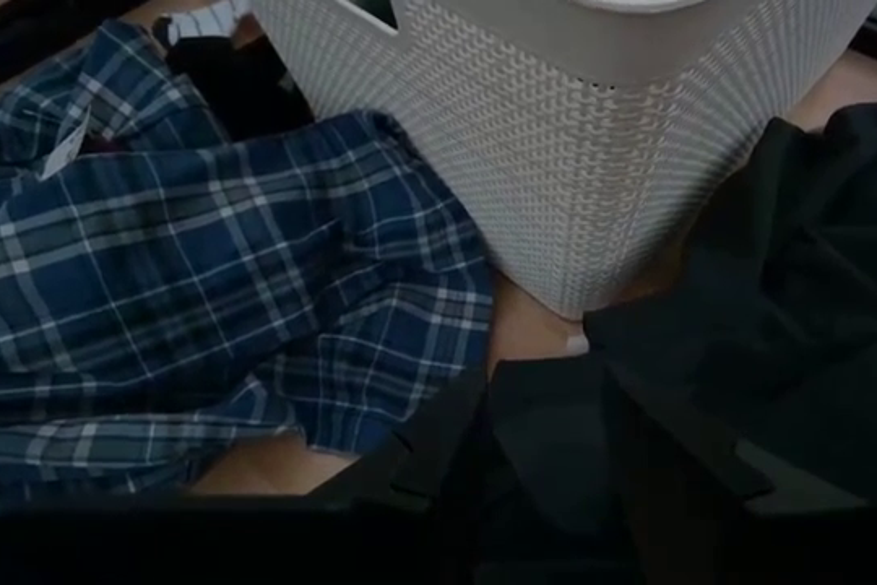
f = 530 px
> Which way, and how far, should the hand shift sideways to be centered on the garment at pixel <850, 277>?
right by 140 millimeters
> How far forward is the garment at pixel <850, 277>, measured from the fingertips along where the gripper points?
about 116 millimeters
